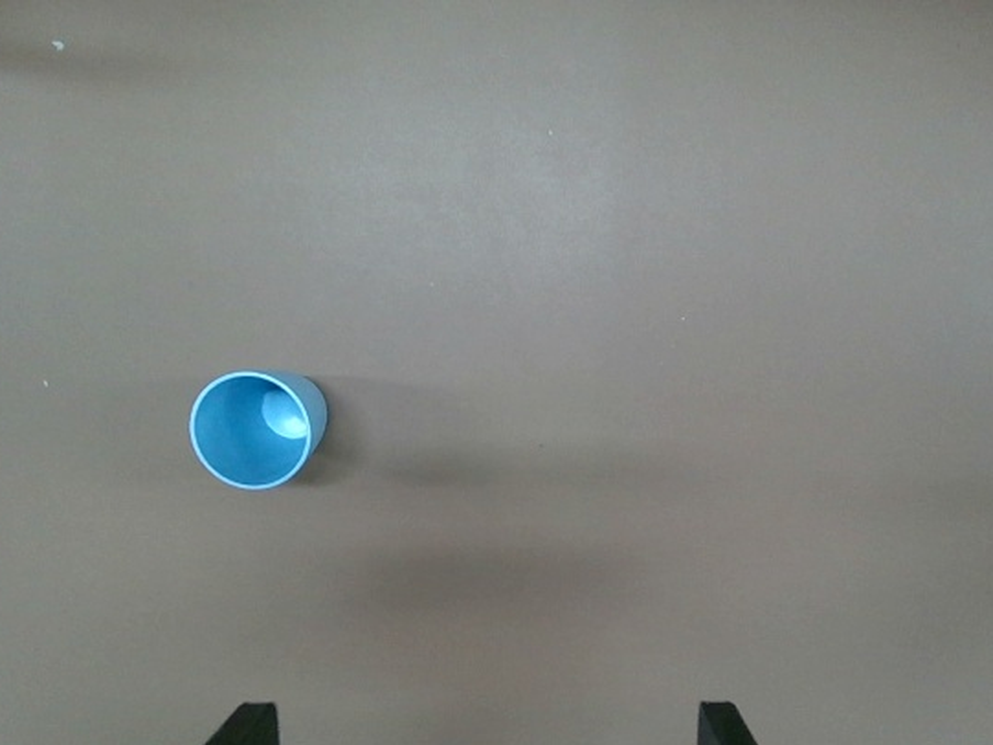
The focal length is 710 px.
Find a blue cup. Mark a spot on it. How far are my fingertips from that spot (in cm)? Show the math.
Where the fingertips would meet: at (491, 717), depth ≈ 16.4 cm
Blue cup: at (252, 430), depth ≈ 53.8 cm
Forward = object depth - fingertip depth = 53.8 - 16.4 = 37.4 cm
Right of the fingertips ≈ -20.5 cm
Down from the fingertips ≈ -7.6 cm
Distance = √(forward² + right² + down²) = √(37.4² + (-20.5)² + (-7.6)²) = 43.3 cm
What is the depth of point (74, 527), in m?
0.57
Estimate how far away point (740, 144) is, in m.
0.53
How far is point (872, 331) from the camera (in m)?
0.57
